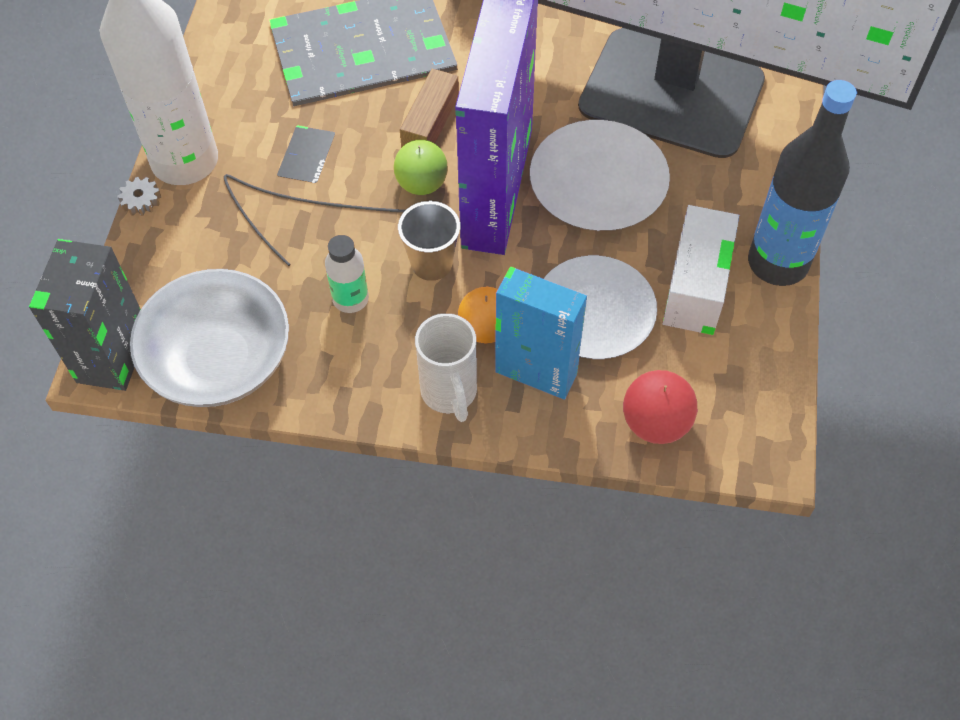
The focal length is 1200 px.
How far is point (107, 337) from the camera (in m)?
1.317
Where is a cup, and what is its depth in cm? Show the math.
Position in the image: (429, 234)
Opposite edges: (429, 202), (429, 280)
Size in the image = 280 - 202 = 78 px
True size ~ 9.3 cm
Depth = focal length * true size / size in the image = 1200 * 9.3 / 78 = 143.1 cm
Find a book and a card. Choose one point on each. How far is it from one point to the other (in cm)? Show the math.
Book: pixel (360, 47), depth ~ 164.4 cm
Card: pixel (306, 154), depth ~ 156.4 cm
Offset across the image ~ 17.2 cm
Depth offset = 164.4 - 156.4 = 8.0 cm
Total distance = sqrt(offset across the image**2 + depth offset**2) = sqrt(17.2**2 + 8.0**2) = 19.0 cm
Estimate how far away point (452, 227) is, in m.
1.436
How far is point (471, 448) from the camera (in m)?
1.354
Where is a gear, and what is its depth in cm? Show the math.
Position in the image: (141, 202)
Opposite edges: (121, 204), (157, 188)
Size in the image = sqrt((157 - 121)**2 + (204 - 188)**2) = 39 px
True size ~ 4.8 cm
Depth = focal length * true size / size in the image = 1200 * 4.8 / 39 = 147.7 cm
